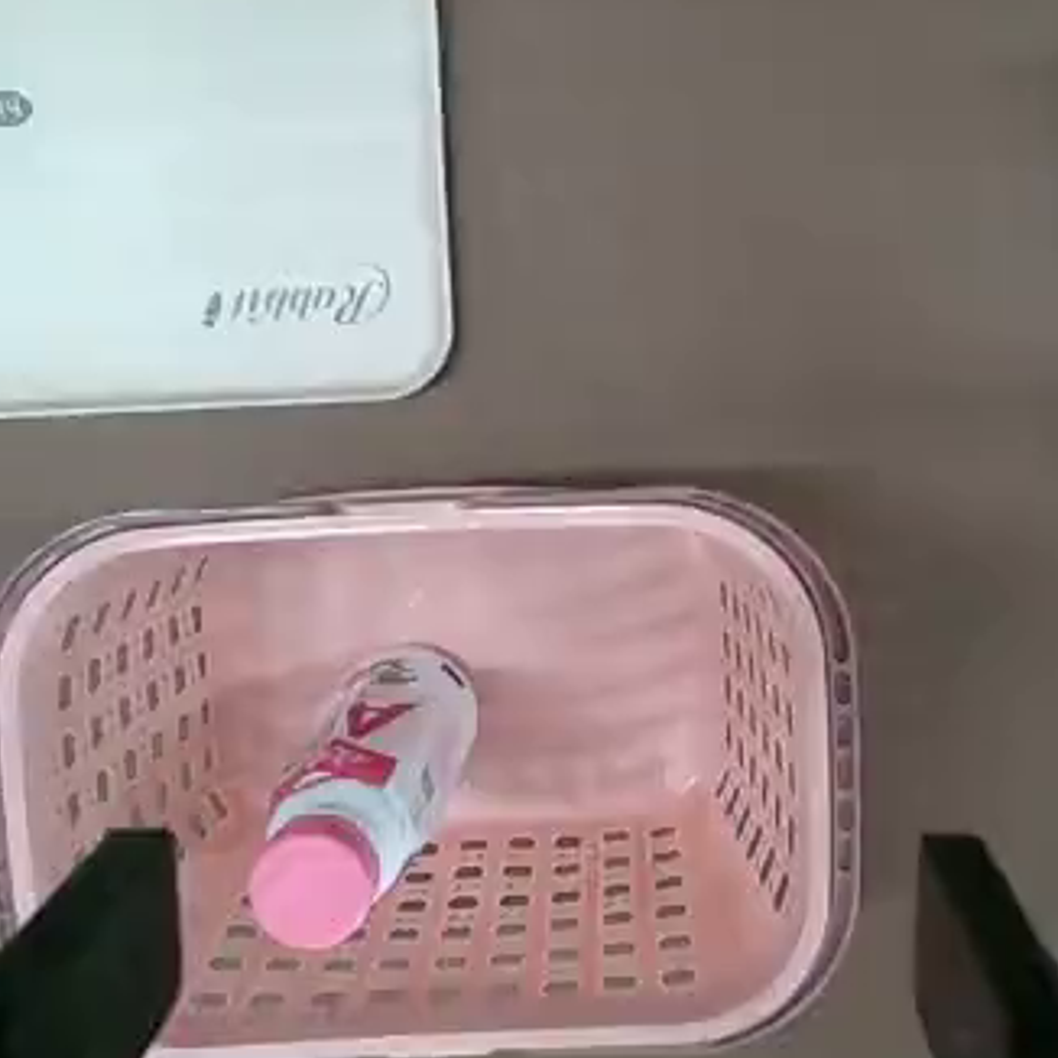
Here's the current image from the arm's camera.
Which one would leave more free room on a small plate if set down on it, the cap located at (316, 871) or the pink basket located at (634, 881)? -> the cap
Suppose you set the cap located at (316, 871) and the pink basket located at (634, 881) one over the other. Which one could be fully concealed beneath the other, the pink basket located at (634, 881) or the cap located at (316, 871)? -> the cap
